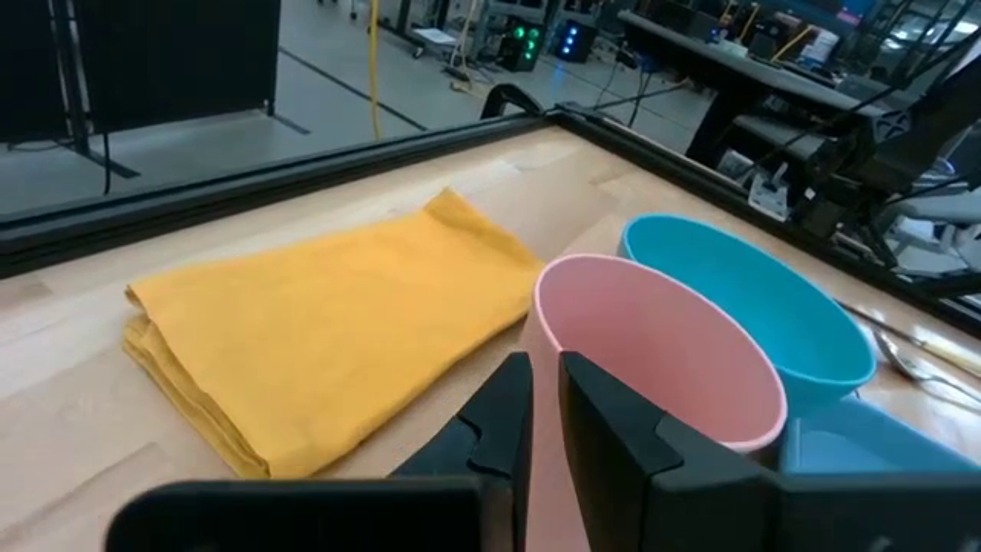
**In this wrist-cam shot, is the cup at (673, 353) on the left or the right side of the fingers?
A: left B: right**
B

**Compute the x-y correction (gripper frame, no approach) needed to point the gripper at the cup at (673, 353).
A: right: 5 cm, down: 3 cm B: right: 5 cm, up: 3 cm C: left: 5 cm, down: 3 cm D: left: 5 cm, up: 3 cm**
A

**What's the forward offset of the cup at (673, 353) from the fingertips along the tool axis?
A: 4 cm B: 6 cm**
B

